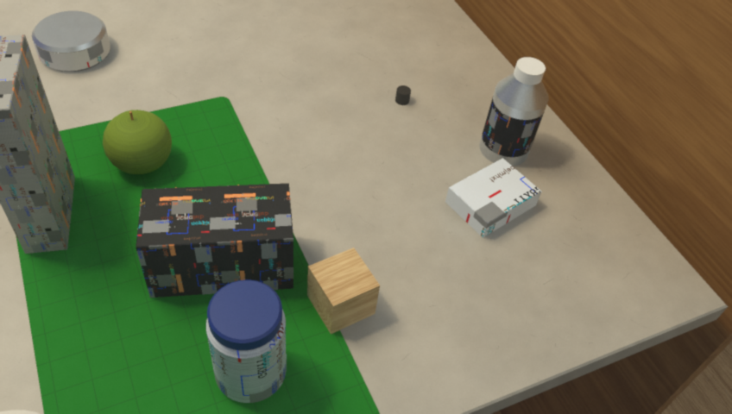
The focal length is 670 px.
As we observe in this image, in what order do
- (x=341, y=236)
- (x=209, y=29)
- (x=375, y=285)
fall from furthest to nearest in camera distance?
(x=209, y=29), (x=341, y=236), (x=375, y=285)

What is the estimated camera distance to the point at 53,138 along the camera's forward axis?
63.3cm

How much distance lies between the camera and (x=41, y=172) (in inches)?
23.02

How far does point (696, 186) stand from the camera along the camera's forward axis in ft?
2.336

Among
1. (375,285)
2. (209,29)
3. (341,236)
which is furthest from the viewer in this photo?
(209,29)

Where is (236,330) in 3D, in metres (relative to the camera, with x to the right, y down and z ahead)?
(-0.094, 0.090, 0.490)

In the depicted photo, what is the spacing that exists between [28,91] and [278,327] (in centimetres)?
29.4

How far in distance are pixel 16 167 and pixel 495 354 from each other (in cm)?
44.3

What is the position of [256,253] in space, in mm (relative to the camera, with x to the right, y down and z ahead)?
(-95, 40, 589)

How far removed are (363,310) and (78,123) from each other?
404 millimetres

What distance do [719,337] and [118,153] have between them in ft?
2.185

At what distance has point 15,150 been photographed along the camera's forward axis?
0.544 m

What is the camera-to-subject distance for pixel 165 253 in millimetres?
572

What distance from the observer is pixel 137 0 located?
36.59 inches

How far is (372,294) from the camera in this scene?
598mm

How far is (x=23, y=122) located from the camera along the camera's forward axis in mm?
546

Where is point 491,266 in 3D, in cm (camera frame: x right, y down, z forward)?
(12.6, 6.0, 67.9)

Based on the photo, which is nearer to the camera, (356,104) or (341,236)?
(341,236)

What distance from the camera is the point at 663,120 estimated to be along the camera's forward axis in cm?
73.0

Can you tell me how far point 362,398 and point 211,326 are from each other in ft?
0.510

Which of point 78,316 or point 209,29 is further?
point 209,29

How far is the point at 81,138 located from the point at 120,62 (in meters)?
0.141

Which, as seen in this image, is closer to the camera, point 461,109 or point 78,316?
point 78,316
